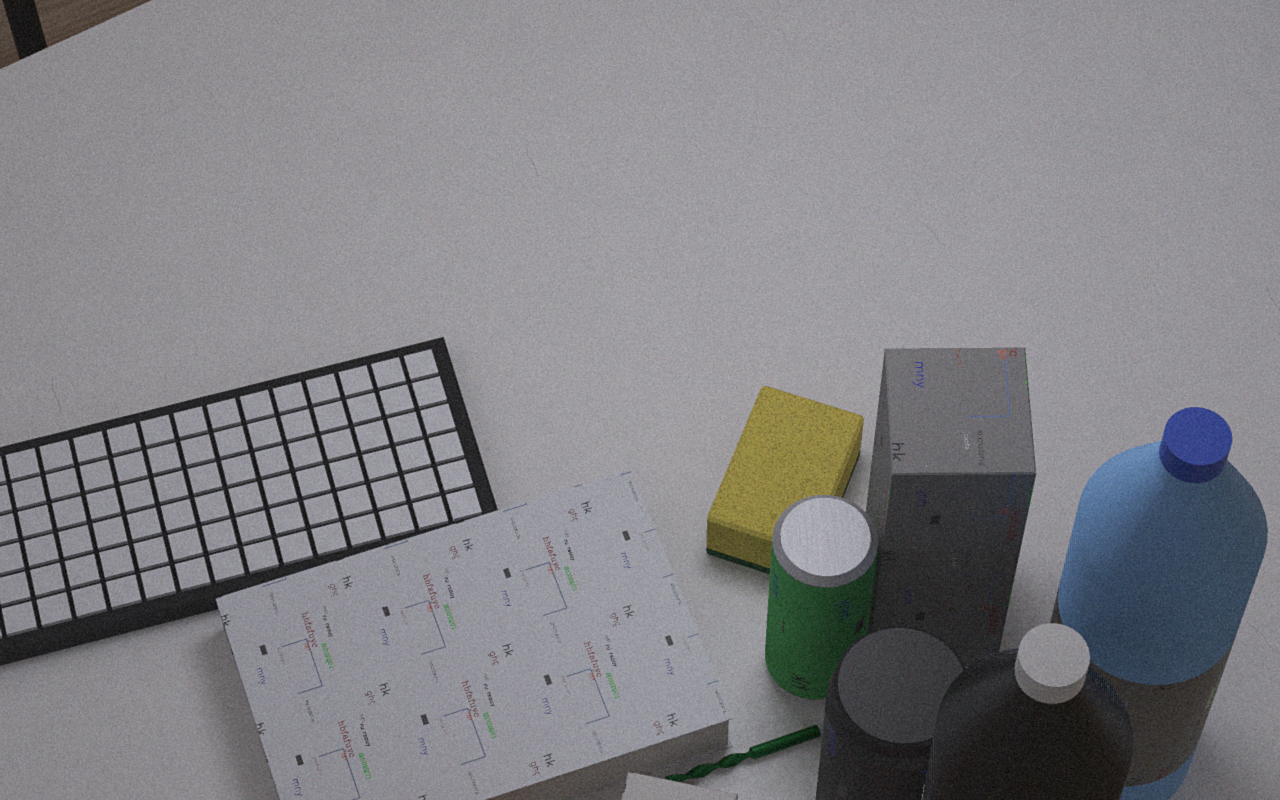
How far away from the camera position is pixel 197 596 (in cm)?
160.5

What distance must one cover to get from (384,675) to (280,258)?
0.303 m

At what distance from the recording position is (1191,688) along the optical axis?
4.689ft

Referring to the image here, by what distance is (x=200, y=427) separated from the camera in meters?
1.659

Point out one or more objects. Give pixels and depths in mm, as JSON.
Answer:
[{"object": "can", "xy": [817, 591], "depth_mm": 1479}, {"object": "sponge", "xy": [779, 471], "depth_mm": 1615}]

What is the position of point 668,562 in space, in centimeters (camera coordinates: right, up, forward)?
(1.5, -8.7, 159.1)

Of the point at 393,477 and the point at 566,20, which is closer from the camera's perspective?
the point at 393,477

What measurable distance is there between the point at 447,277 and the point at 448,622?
0.814ft

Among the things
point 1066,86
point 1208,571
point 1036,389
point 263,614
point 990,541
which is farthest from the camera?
point 1066,86

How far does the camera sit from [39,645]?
5.223ft

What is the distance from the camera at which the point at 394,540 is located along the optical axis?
162.3 cm

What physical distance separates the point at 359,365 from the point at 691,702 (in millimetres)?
291

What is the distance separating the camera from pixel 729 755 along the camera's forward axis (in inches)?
61.54

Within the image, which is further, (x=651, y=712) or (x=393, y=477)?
(x=393, y=477)

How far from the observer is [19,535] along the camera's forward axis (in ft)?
5.335

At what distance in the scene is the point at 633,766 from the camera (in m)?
1.552

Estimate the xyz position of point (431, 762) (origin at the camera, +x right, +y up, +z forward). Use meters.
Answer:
(-0.107, -0.187, 1.529)

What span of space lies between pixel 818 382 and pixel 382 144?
0.308 metres
